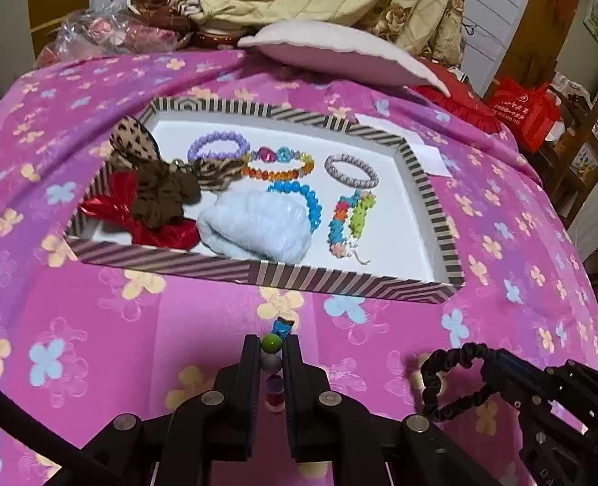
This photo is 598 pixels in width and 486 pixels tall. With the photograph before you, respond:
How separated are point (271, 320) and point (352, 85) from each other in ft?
1.567

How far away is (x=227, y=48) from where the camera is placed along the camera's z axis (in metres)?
0.671

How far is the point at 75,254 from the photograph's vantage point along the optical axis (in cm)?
17.7

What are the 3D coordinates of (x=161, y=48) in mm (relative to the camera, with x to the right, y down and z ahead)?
(-349, -539, 569)

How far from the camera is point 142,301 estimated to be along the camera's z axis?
0.604ft

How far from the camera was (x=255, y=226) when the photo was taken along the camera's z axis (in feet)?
0.646

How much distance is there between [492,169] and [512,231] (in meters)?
0.204

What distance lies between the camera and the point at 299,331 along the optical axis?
7.90 inches

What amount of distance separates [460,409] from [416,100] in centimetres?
62.9

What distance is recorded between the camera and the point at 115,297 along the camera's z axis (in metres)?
0.180

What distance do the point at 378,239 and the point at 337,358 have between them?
5.01 inches

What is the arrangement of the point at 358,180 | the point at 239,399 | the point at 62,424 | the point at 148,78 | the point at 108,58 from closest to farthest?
the point at 239,399
the point at 62,424
the point at 358,180
the point at 148,78
the point at 108,58

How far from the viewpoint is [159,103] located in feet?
0.980

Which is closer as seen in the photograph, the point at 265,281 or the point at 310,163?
the point at 265,281

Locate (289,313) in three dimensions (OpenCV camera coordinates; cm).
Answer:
(-0.6, 5.2, 20.8)

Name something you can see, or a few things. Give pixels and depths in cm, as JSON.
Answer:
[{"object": "pale blue fluffy scrunchie", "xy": [254, 228], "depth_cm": 19.6}, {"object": "pink floral cloth", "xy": [42, 330], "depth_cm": 14.4}]

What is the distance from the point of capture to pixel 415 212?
31.0 cm

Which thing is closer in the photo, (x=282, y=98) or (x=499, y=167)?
(x=282, y=98)
